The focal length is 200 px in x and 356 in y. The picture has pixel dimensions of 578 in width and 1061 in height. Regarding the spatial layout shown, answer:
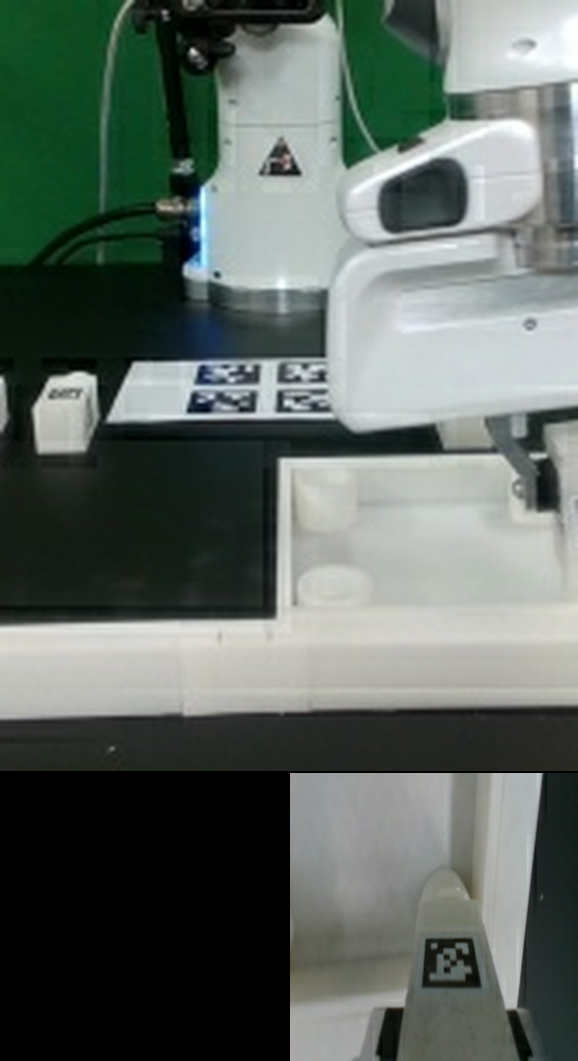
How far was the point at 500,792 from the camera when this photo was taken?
10.6 cm

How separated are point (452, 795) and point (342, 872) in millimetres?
76

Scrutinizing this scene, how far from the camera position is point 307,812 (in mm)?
122

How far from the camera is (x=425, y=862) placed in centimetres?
13.6

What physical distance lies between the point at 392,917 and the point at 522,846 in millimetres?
86

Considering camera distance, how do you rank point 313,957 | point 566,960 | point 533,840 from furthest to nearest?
point 566,960 → point 313,957 → point 533,840

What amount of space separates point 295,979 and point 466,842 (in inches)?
4.95

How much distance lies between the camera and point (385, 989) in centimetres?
12.6

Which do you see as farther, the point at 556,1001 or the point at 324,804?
the point at 556,1001

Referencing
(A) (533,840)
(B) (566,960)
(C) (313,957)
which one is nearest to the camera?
(A) (533,840)

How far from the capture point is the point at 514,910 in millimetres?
121

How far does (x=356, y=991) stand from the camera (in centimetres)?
12.6

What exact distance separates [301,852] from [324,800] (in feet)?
0.078

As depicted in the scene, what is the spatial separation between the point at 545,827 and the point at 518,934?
5.2 cm

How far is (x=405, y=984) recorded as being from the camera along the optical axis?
0.127m

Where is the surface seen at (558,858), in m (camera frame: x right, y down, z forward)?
(0.089, -0.023, 0.149)

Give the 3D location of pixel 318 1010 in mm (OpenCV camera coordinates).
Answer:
(-72, 33, 125)

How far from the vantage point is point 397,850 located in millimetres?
133

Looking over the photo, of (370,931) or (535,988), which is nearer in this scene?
(370,931)

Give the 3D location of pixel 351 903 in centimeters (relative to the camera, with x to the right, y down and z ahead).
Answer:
(-5.7, -0.4, 13.6)

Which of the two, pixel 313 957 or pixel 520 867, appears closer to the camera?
pixel 520 867

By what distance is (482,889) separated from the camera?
119mm

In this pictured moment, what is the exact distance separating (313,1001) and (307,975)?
0.066 ft
